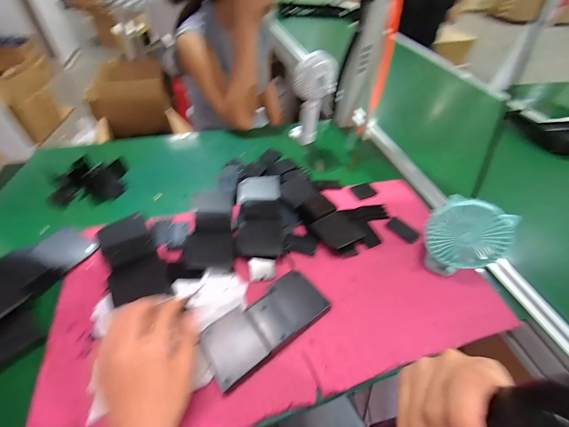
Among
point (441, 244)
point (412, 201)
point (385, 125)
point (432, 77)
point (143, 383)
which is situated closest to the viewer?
point (143, 383)

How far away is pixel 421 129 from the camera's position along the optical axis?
1.535 meters

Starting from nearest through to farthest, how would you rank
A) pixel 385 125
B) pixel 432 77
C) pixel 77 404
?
1. pixel 77 404
2. pixel 432 77
3. pixel 385 125

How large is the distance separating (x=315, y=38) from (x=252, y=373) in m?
1.820

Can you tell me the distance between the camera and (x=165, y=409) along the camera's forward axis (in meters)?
0.225

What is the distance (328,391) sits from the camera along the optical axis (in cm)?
30.6

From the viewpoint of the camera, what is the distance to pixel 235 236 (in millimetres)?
407

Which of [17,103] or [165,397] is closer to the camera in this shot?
[165,397]

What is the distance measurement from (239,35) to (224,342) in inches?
23.77

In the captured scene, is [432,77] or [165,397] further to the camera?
[432,77]

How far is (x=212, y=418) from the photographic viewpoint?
10.99 inches

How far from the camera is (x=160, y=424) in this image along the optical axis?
0.219 m

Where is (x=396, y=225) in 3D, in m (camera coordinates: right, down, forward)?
(0.208, 0.022, 0.483)

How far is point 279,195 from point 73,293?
325mm

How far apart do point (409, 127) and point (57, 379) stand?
182.0cm

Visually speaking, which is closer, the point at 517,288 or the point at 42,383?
the point at 42,383

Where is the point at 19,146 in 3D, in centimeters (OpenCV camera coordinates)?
(-162.1, -41.0, 159.4)

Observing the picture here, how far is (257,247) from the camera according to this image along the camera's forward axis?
1.333 ft

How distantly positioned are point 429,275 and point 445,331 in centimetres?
8.6

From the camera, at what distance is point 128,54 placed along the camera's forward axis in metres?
1.745

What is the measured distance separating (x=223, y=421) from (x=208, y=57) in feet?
2.375

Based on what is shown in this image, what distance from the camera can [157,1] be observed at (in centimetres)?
132.6

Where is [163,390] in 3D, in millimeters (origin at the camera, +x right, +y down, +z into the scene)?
(-106, 156, 230)
